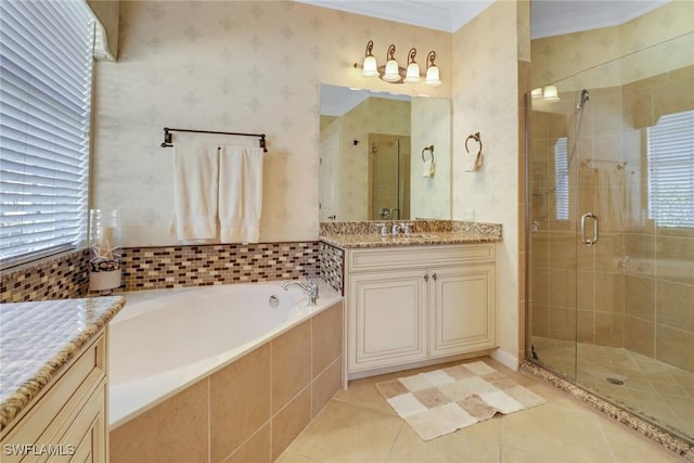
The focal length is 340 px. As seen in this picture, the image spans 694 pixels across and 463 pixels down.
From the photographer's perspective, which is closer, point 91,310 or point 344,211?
point 91,310

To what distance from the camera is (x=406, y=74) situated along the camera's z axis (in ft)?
8.66

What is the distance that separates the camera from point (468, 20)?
2.63 m

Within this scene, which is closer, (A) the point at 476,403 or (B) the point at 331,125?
(A) the point at 476,403

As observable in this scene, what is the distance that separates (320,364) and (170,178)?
1.49 meters

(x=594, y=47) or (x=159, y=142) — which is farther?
(x=594, y=47)

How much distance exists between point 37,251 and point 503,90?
9.17 feet

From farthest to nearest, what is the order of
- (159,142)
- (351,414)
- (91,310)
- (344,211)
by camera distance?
(344,211), (159,142), (351,414), (91,310)

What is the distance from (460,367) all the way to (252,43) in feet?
8.49

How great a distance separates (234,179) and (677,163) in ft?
8.87

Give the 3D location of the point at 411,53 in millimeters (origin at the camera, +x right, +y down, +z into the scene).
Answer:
(499, -1376, 2623)

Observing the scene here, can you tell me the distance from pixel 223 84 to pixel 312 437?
7.10 feet

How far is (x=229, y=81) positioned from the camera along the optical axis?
2.27m

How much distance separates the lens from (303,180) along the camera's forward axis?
2438 mm

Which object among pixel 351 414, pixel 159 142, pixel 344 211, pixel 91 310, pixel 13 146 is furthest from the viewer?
pixel 344 211

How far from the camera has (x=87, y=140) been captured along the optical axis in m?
1.99

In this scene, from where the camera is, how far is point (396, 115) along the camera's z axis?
270 cm

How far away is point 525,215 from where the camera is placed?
88.4 inches

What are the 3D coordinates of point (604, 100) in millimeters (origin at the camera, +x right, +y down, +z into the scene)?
(1762, -898, 2318)

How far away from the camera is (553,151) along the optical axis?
2314 mm

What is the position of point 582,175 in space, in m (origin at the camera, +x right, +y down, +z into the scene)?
(1.62, -0.39, 2.33)

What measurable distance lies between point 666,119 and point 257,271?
2796mm

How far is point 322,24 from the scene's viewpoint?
2461 millimetres
